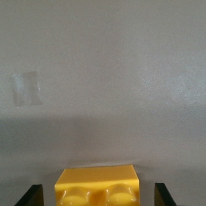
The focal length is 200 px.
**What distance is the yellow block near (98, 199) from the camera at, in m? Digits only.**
0.143

